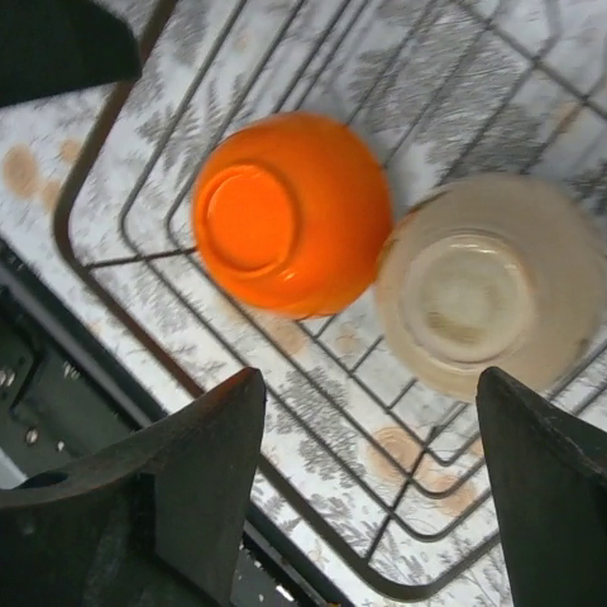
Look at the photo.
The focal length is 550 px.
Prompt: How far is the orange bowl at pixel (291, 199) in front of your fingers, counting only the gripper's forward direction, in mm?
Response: 124

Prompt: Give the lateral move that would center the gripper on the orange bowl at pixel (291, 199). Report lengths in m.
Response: left by 0.038

